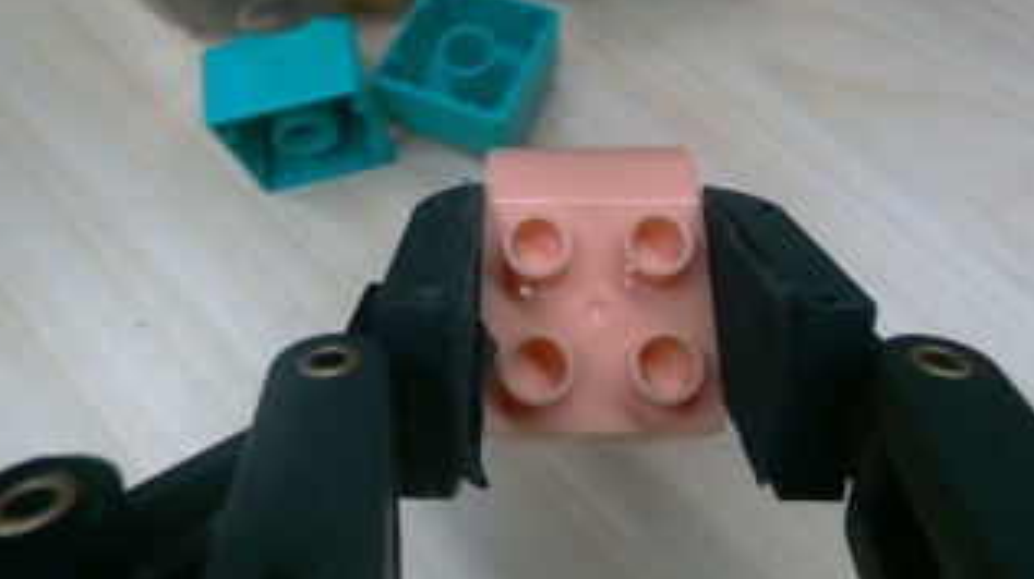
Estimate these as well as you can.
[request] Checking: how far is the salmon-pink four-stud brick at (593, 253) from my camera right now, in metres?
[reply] It's about 0.09 m away.
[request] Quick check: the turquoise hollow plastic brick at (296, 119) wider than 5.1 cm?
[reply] No.
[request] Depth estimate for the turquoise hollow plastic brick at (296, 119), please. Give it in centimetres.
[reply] Depth: 15 cm.
